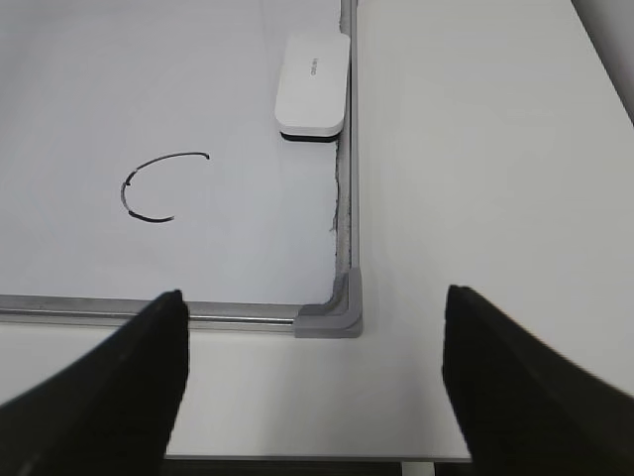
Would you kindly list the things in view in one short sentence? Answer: I can see a framed whiteboard with a dark curved line on it, a pale rectangular block, a light surface beneath them and two dark gripper fingers.
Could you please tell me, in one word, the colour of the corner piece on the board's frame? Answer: Grey
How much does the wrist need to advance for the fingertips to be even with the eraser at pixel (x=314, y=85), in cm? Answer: 36.0 cm
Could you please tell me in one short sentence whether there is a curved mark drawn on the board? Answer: Yes, there is a curved dark mark on the board.
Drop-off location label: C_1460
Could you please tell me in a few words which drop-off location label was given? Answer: The label is C_1460.
